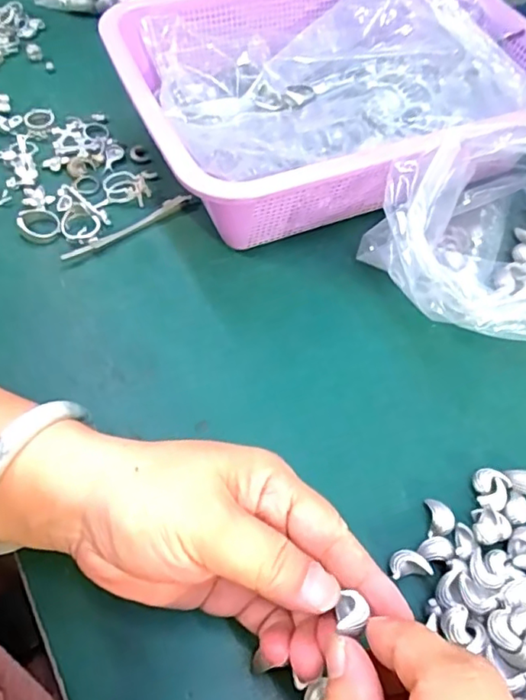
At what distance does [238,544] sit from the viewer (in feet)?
0.65

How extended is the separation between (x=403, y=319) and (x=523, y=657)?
0.649 ft

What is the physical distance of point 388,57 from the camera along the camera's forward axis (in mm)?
431

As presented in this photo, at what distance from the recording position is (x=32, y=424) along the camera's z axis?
0.23 metres

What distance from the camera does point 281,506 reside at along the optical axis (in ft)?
0.72

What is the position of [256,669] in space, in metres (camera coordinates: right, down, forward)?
(-0.003, 0.141, 0.254)

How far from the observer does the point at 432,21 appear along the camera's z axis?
0.40 metres

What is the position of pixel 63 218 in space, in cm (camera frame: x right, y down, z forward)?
(-13.8, -9.1, 39.9)

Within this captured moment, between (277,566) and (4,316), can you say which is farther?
(4,316)

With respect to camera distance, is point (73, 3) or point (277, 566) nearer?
point (277, 566)

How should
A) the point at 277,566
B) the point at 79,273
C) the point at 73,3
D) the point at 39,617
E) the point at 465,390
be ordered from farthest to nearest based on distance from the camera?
the point at 73,3 > the point at 79,273 > the point at 465,390 > the point at 39,617 > the point at 277,566

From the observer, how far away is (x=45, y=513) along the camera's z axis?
222 mm

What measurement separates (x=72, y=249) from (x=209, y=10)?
216 mm

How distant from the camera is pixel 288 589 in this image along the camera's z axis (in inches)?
7.92

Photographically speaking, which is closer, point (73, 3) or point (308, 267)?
point (308, 267)

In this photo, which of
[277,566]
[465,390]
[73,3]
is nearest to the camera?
[277,566]

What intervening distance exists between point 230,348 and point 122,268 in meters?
0.10

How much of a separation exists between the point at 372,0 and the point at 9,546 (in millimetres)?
460

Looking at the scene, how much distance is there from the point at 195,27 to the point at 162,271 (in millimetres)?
201

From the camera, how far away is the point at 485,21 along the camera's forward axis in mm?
441

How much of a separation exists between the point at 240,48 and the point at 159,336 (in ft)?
0.83

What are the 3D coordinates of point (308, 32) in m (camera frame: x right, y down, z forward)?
(0.036, -0.250, 0.450)

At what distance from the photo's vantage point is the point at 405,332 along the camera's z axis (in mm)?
364
